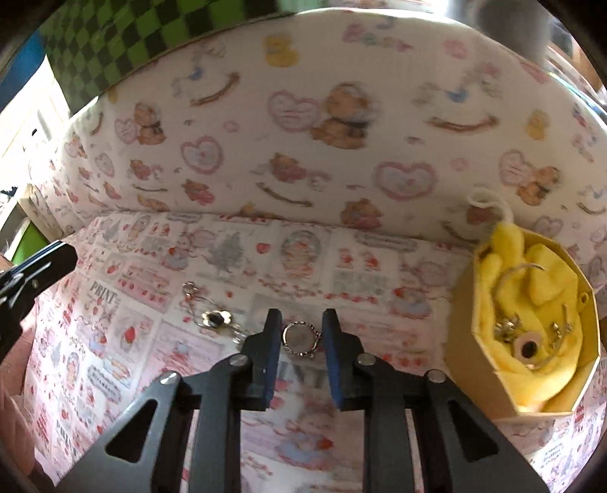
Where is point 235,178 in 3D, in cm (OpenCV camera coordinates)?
(-4.7, -5.4, 15.1)

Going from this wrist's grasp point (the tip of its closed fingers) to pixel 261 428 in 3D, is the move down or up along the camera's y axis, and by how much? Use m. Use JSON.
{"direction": "down", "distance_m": 0.055}

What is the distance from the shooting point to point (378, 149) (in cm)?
10.8

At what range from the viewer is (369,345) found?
0.118 m

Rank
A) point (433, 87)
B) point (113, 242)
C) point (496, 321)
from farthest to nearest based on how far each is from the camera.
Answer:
point (113, 242) > point (496, 321) > point (433, 87)

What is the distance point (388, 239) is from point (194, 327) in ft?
0.474

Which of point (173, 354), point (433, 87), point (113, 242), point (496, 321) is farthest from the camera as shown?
point (113, 242)

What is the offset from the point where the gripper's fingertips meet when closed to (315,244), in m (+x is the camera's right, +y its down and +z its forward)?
(0.008, -0.044, 0.031)

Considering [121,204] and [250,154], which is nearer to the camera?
[250,154]

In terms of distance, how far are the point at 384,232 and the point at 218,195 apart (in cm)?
12.9

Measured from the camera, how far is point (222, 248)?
168 millimetres

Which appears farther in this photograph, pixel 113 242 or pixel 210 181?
pixel 113 242

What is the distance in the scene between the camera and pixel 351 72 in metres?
0.077

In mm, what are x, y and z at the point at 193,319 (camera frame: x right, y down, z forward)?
(-71, 42, 137)

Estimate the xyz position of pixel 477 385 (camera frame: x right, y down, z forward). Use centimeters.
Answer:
(8.7, 6.4, 7.7)

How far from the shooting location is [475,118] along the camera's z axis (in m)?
0.074

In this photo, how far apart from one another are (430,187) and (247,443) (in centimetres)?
17.6

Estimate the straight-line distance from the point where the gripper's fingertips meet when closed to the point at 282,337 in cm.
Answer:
1.6

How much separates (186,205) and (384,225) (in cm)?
16.6

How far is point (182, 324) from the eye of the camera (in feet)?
0.445

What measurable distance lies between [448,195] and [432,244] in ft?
0.142

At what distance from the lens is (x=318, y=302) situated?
5.38 inches

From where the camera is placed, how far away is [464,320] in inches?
3.73

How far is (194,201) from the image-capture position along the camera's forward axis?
181mm

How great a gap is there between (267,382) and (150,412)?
4.2cm

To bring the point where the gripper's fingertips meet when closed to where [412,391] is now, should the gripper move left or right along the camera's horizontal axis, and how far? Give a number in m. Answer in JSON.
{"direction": "right", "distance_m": 0.035}

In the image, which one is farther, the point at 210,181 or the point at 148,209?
the point at 148,209
